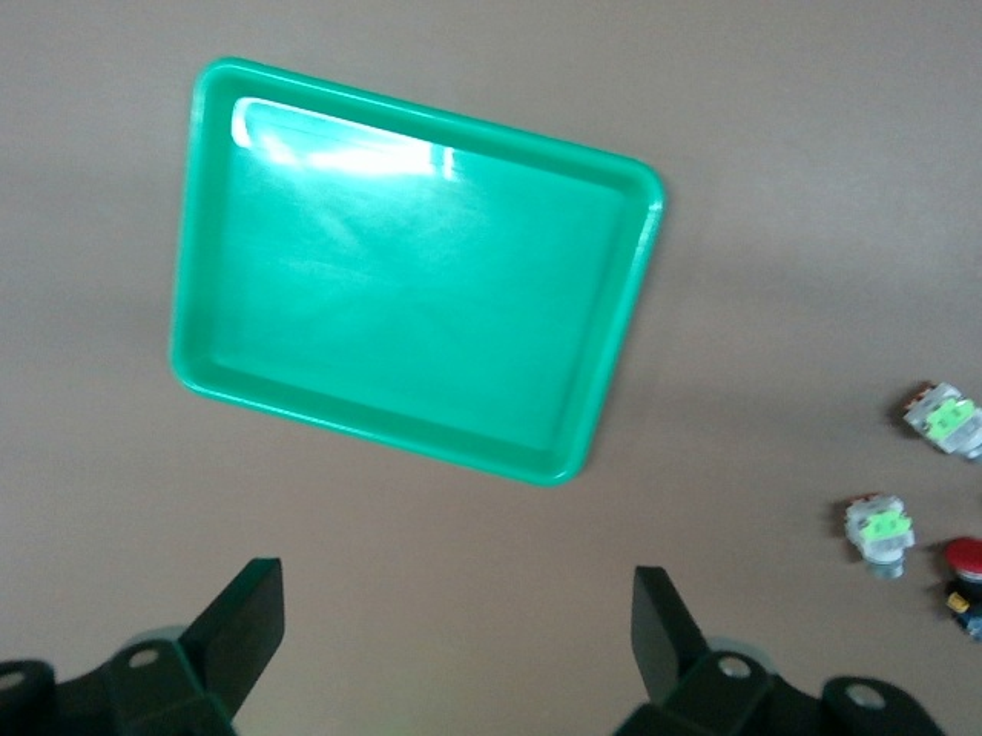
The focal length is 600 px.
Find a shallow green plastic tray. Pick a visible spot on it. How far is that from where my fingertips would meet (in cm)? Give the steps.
Where the fingertips would meet: at (458, 599), depth ≈ 16.4 cm
Shallow green plastic tray: at (384, 437), depth ≈ 47.3 cm
Ahead = object depth − fingertip depth = 47.3 − 16.4 = 30.9 cm
Right of the fingertips ≈ -7.8 cm
Down from the fingertips ≈ -1.2 cm
Distance = √(ahead² + right² + down²) = √(30.9² + (-7.8)² + (-1.2)²) = 31.9 cm
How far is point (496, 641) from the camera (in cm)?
55.3
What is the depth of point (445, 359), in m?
0.476
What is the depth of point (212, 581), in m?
0.557
